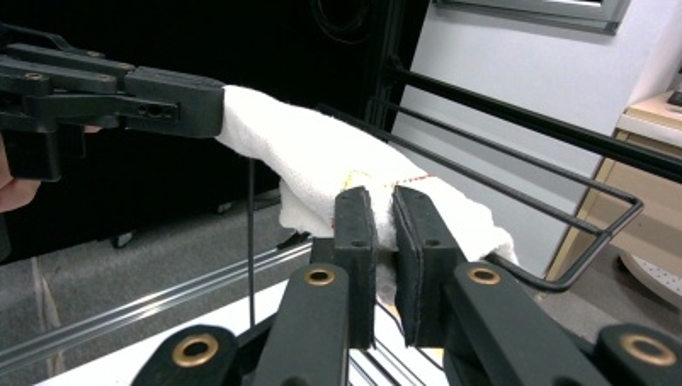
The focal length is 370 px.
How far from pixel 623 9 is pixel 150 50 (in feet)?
4.203

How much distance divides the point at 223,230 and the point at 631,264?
166.8 cm

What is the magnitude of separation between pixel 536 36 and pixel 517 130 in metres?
0.302

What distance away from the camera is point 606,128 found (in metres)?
1.059

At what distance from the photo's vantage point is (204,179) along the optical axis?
1.435 meters

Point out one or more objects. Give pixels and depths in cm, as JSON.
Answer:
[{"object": "towel", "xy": [320, 152], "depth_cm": 15.3}]

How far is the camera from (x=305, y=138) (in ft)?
0.531

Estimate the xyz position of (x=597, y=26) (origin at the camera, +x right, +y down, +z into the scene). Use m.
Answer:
(0.715, -0.464, 1.007)

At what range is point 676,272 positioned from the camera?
1.051 metres

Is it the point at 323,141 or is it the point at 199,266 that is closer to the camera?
the point at 323,141

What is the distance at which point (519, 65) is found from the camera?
1202mm

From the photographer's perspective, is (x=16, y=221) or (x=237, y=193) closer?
(x=16, y=221)

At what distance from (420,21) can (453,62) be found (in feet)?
0.719

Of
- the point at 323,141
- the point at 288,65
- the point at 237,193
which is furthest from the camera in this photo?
the point at 237,193

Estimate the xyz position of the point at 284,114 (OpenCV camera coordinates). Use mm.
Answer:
(-26, -37, 174)

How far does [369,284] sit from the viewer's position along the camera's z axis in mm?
77

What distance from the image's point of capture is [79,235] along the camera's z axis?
4.124 feet

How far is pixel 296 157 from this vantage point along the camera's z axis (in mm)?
156
